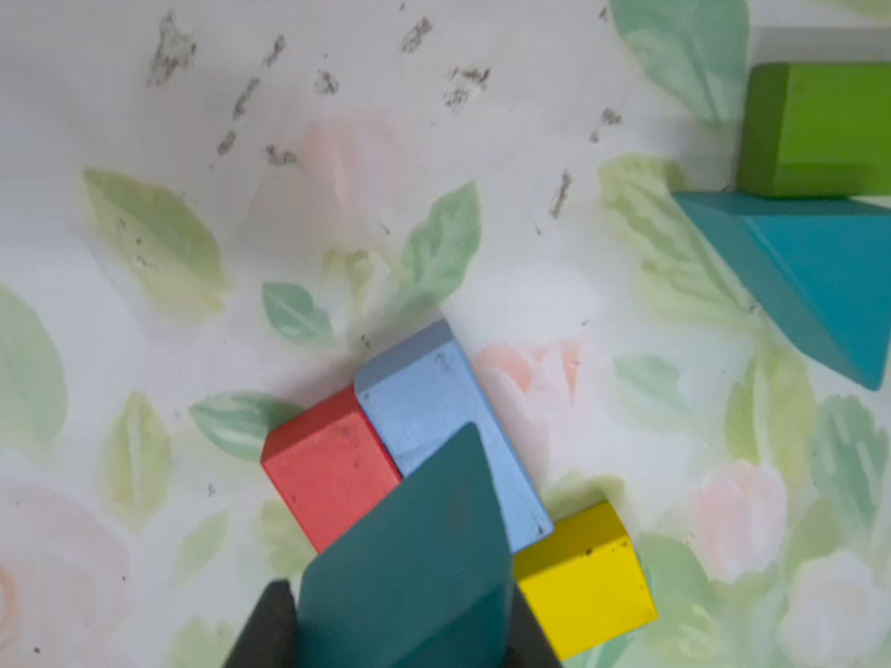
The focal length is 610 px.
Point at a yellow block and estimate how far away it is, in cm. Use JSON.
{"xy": [582, 582], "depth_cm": 17.0}
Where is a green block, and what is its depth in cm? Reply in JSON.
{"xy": [849, 131], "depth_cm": 14.4}
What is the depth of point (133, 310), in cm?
16.0
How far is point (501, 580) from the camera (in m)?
0.081
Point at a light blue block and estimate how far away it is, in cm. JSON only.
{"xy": [418, 389], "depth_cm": 15.4}
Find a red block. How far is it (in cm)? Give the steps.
Pixel: (327, 461)
Edges: (283, 499), (380, 441)
Apparent size = √((380 − 283)² + (499 − 441)²) = 113 px
True size ≈ 2.9 cm
Distance = focal length × true size ÷ apparent size = 610 × 2.9 ÷ 113 = 15.7 cm
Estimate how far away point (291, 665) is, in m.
0.085
